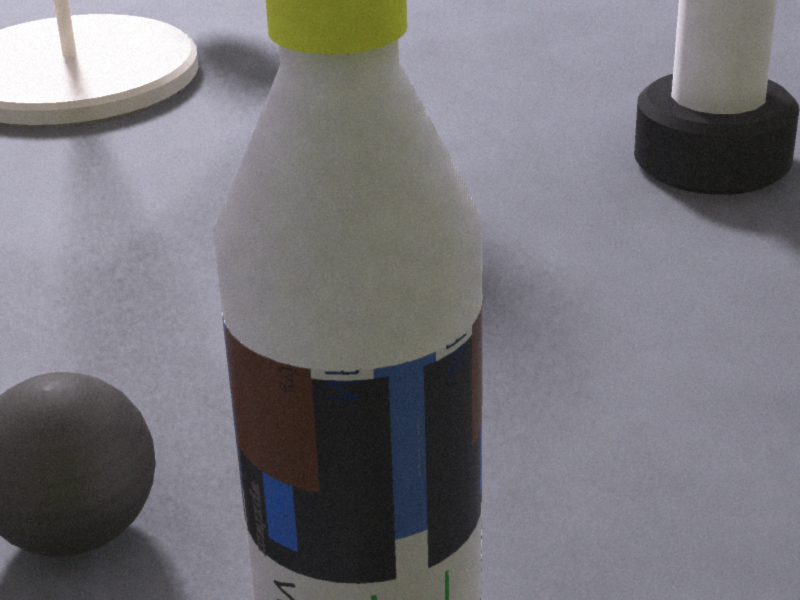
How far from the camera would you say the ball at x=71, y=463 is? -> Looking through the camera, the ball at x=71, y=463 is about 15.8 in away.
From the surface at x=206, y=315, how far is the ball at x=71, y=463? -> The 3D distance between the surface at x=206, y=315 and the ball at x=71, y=463 comes to 6.3 in.
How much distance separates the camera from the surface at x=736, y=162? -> In camera coordinates, the surface at x=736, y=162 has a depth of 24.5 in.
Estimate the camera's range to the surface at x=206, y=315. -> The range from the camera to the surface at x=206, y=315 is 21.9 in.
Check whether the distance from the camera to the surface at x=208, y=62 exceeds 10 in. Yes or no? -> yes
